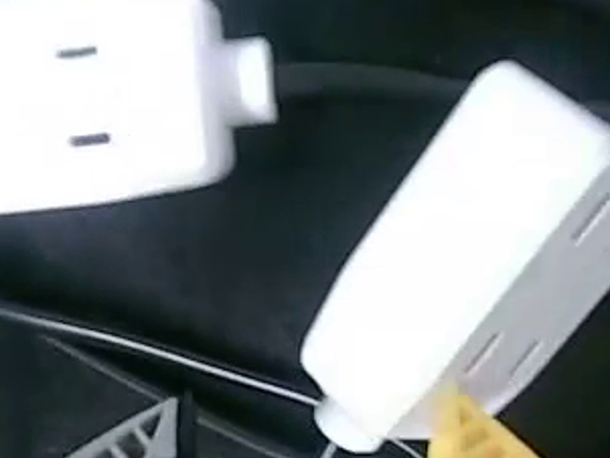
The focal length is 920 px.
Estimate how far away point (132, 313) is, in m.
0.153
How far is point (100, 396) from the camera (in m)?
0.156
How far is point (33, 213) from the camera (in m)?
0.153
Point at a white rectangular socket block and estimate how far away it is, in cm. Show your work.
Position in the image: (529, 205)
Opposite edges: (359, 451), (594, 118)
Span in the image = sqrt((594 - 359)**2 + (451 - 118)**2) = 408 px
Physical span ~ 5.0 cm
Distance = focal length * physical span / span in the image = 920 * 5.0 / 408 = 11.3 cm
